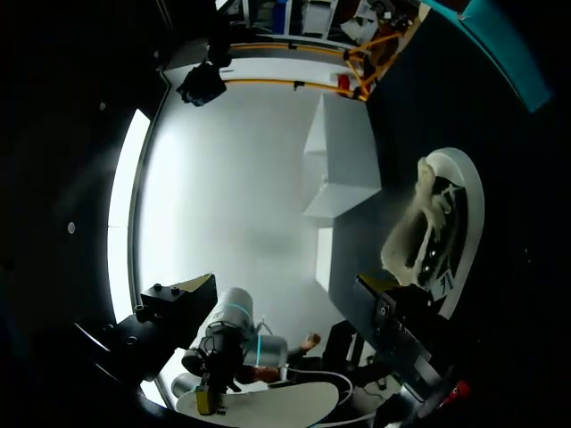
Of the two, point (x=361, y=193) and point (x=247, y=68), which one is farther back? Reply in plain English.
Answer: Point (x=247, y=68).
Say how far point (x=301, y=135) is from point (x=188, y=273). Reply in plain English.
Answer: Straight line: 176 centimetres.
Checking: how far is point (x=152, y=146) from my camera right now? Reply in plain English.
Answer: Approximately 172 centimetres.
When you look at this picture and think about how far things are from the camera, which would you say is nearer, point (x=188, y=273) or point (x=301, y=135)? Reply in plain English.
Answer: Point (x=188, y=273) is in front.
